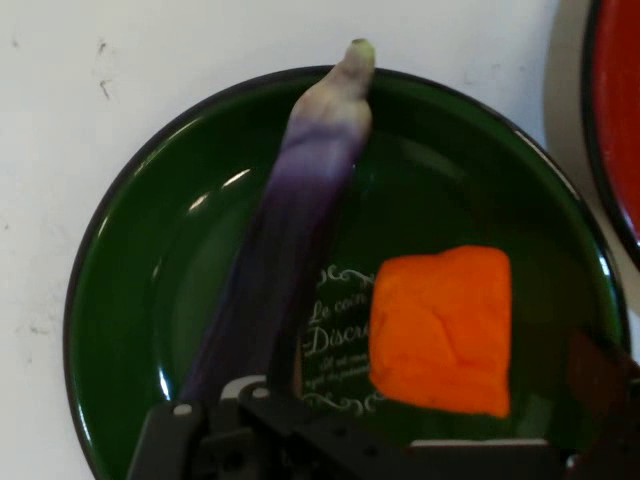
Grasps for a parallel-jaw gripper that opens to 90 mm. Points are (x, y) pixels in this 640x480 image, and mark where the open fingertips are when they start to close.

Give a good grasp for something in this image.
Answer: [[345, 318], [533, 326]]

